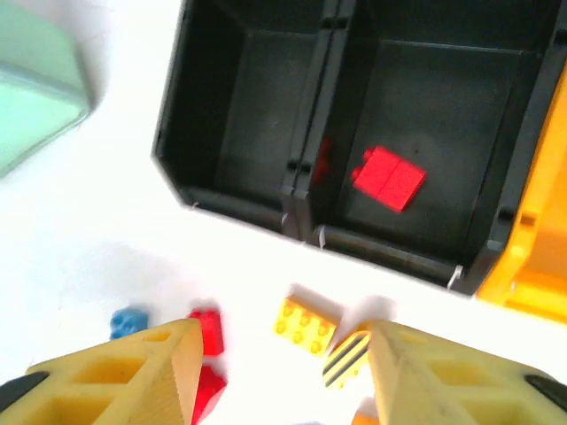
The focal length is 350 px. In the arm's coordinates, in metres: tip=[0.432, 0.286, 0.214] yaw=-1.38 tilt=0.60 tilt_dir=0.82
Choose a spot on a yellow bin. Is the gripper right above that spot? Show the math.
Yellow bin: pixel (526, 281)
Going straight down, the gripper lands at: (373, 262)
Gap right in the picture ≈ 0.090 m
Gap up in the picture ≈ -0.005 m
Picture right, in the arm's axes = (cos(yaw), sin(yaw)) = (cos(-1.38), sin(-1.38)) = (0.190, -0.982)
Picture up, in the arm's axes = (-sin(yaw), cos(yaw)) = (0.982, 0.190)
Move = gap right × picture right + gap up × picture up = 0.090 × (0.190, -0.982) + (-0.005) × (0.982, 0.190) = (0.012, -0.089) m
Target = tip + move = (0.432, 0.286) + (0.012, -0.089) = (0.444, 0.197) m
Distance to move = √(0.012² + (-0.089)²) = 0.090 m
Lined up (within 0.02 m)? 0.090 ≥ 0.02, so no
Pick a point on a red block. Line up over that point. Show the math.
Red block: pixel (209, 318)
Going straight down, the gripper lands at: (373, 262)
Gap right in the picture ≈ -0.153 m
Gap up in the picture ≈ -0.064 m
Picture right, in the arm's axes = (cos(yaw), sin(yaw)) = (cos(-1.38), sin(-1.38)) = (0.190, -0.982)
Picture up, in the arm's axes = (-sin(yaw), cos(yaw)) = (0.982, 0.190)
Move = gap right × picture right + gap up × picture up = -0.153 × (0.190, -0.982) + (-0.064) × (0.982, 0.190) = (-0.092, 0.138) m
Target = tip + move = (0.432, 0.286) + (-0.092, 0.138) = (0.340, 0.424) m
Distance to move = √((-0.092)² + 0.138²) = 0.166 m
Lined up before moving (within 0.02 m)? 0.166 ≥ 0.02, so no
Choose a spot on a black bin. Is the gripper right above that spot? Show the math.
Black bin: pixel (430, 80)
Going straight down, the gripper lands at: (373, 262)
Gap right in the picture ≈ 0.037 m
Gap up in the picture ≈ 0.134 m
Picture right, in the arm's axes = (cos(yaw), sin(yaw)) = (cos(-1.38), sin(-1.38)) = (0.190, -0.982)
Picture up, in the arm's axes = (-sin(yaw), cos(yaw)) = (0.982, 0.190)
Move = gap right × picture right + gap up × picture up = 0.037 × (0.190, -0.982) + 0.134 × (0.982, 0.190) = (0.139, -0.011) m
Target = tip + move = (0.432, 0.286) + (0.139, -0.011) = (0.571, 0.275) m
Distance to move = √(0.139² + (-0.011)²) = 0.139 m
Lined up (within 0.02 m)? 0.139 ≥ 0.02, so no
